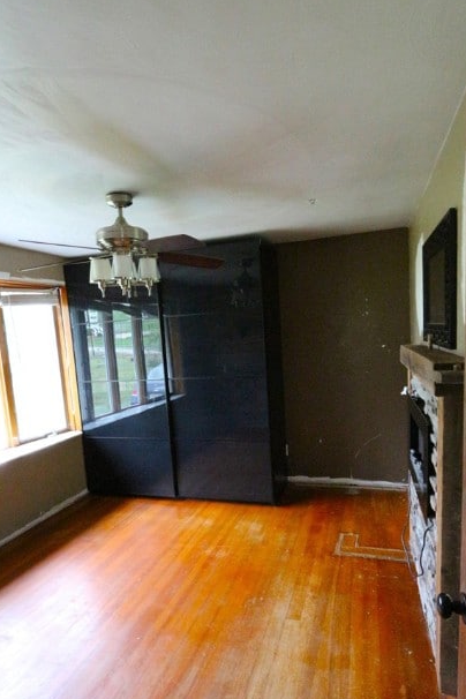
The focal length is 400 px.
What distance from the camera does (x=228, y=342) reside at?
3568 mm

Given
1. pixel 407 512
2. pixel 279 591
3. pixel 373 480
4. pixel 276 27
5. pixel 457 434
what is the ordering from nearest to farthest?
1. pixel 276 27
2. pixel 457 434
3. pixel 279 591
4. pixel 407 512
5. pixel 373 480

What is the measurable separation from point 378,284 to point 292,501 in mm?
2167

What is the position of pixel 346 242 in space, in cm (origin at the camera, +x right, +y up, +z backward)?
(107, 98, -379)

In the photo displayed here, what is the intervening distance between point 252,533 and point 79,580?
127cm

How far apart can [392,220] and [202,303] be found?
1724mm

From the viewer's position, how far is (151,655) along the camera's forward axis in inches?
75.6

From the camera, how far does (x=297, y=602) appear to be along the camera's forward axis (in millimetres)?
2224

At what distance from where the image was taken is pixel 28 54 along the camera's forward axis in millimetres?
1224

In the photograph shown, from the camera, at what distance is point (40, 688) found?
1796mm

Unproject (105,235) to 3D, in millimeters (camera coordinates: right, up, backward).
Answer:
(-662, 583, -2198)

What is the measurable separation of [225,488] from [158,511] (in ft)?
2.12

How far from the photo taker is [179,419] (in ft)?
12.4

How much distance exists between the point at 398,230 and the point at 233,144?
2.35 m

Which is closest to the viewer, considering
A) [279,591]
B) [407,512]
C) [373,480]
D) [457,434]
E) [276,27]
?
[276,27]

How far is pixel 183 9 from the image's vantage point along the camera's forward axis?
106 centimetres

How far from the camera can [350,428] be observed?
3.85m

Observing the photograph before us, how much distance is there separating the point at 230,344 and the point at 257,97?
2.26 metres

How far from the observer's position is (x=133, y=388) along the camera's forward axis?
391 centimetres

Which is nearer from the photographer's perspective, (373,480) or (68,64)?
(68,64)

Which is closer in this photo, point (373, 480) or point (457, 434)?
point (457, 434)

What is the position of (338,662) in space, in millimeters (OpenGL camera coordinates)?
(506, -1503, -1784)

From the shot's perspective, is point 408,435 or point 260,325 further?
point 260,325
